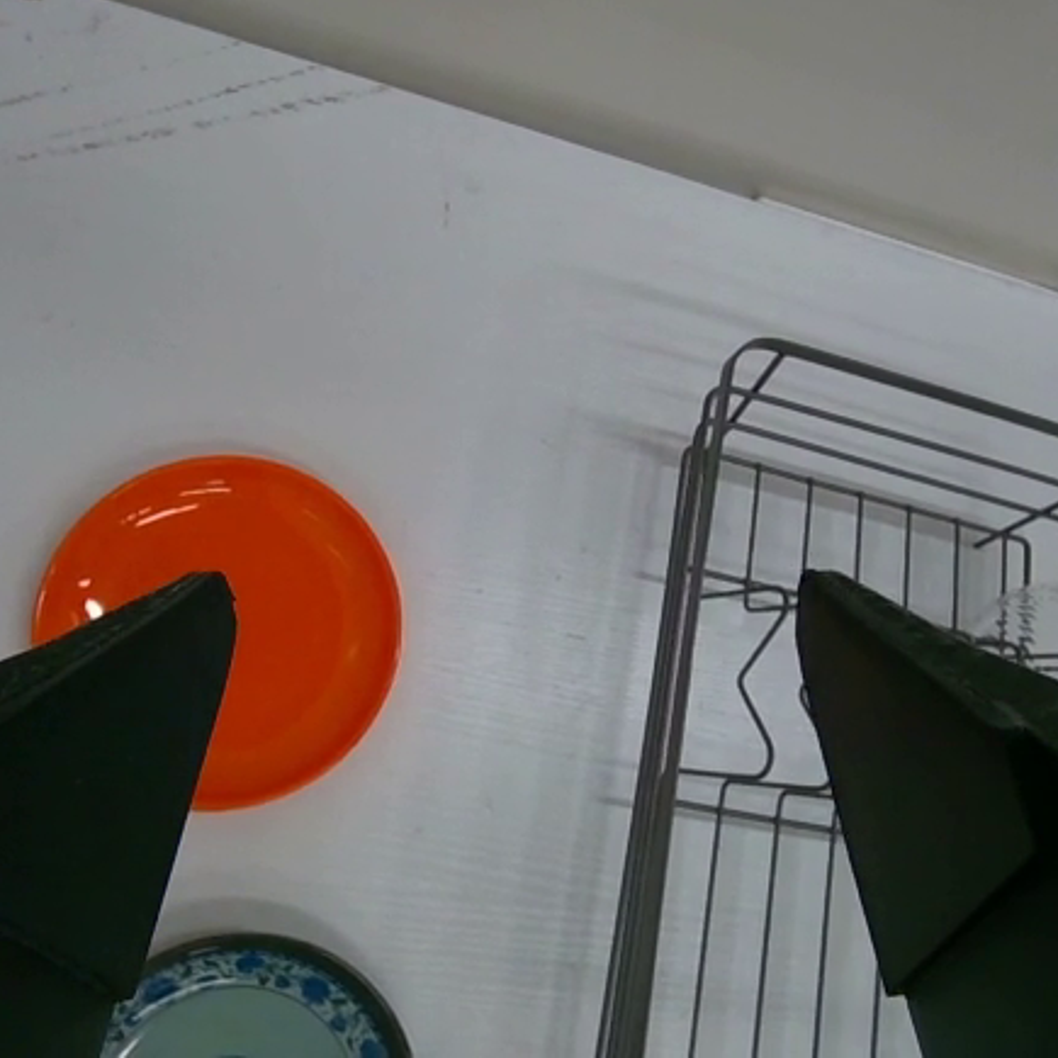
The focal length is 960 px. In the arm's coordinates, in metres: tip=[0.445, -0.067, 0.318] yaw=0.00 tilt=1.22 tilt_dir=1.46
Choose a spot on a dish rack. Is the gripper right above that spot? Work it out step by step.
Dish rack: at (881, 475)
Going straight down, the gripper lands at: (344, 723)
Error right in the picture ≈ 0.289 m
Error up in the picture ≈ 0.140 m
Picture right, in the arm's axes = (cos(yaw), sin(yaw)) = (cos(0.00), sin(0.00)) = (1.000, 0.000)
Picture up, in the arm's axes = (-sin(yaw), cos(yaw)) = (0.000, 1.000)
Move = error right × picture right + error up × picture up = 0.289 × (1.000, 0.000) + 0.140 × (0.000, 1.000) = (0.289, 0.140) m
Goal = tip + move = (0.445, -0.067) + (0.289, 0.140) = (0.734, 0.073) m
Length of the move = √(0.289² + 0.140²) = 0.321 m
Lined up (within 0.02 m)? 0.321 ≥ 0.02, so no
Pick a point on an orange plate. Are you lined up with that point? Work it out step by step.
Orange plate: at (319, 609)
Going straight down, the gripper lands at: (344, 723)
Error right in the picture ≈ -0.014 m
Error up in the picture ≈ 0.050 m
Picture right, in the arm's axes = (cos(yaw), sin(yaw)) = (cos(0.00), sin(0.00)) = (1.000, 0.000)
Picture up, in the arm's axes = (-sin(yaw), cos(yaw)) = (0.000, 1.000)
Move = error right × picture right + error up × picture up = -0.014 × (1.000, 0.000) + 0.050 × (0.000, 1.000) = (-0.014, 0.050) m
Goal = tip + move = (0.445, -0.067) + (-0.014, 0.050) = (0.431, -0.017) m
Length of the move = √((-0.014)² + 0.050²) = 0.052 m
Lined up (within 0.02 m)? 0.052 ≥ 0.02, so no
